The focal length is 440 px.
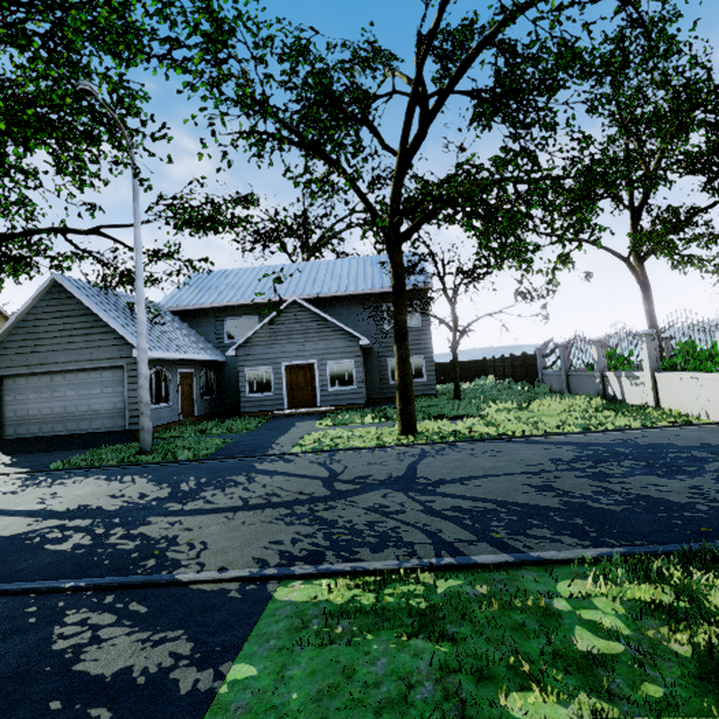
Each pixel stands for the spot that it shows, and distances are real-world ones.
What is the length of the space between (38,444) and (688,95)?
102ft

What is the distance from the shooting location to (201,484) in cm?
895

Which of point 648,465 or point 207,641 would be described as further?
point 648,465

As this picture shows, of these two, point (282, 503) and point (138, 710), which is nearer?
point (138, 710)

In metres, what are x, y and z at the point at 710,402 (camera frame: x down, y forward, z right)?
(1.12, 11.63, 9.26)

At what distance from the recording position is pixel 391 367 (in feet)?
79.0

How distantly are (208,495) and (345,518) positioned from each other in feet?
10.3

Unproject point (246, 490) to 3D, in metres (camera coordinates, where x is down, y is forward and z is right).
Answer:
(2.39, 8.20, -2.08)

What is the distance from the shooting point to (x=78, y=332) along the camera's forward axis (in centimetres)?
1676

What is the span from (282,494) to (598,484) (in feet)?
16.7

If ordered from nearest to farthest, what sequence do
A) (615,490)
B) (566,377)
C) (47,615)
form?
(47,615), (615,490), (566,377)

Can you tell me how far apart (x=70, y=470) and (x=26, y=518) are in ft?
16.4

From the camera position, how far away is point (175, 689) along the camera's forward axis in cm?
291

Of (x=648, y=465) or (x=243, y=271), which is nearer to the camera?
(x=648, y=465)

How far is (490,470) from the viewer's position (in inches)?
321

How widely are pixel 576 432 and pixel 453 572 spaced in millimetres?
8427

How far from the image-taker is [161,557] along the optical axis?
5.39 m

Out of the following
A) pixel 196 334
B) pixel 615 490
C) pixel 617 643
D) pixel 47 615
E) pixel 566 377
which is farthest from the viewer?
pixel 196 334

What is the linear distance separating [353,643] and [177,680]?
1.20 meters

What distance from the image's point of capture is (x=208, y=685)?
115 inches

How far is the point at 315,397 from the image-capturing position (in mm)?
21285

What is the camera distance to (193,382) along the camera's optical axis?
840 inches

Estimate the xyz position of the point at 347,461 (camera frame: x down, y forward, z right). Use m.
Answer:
(2.30, 10.11, -0.27)
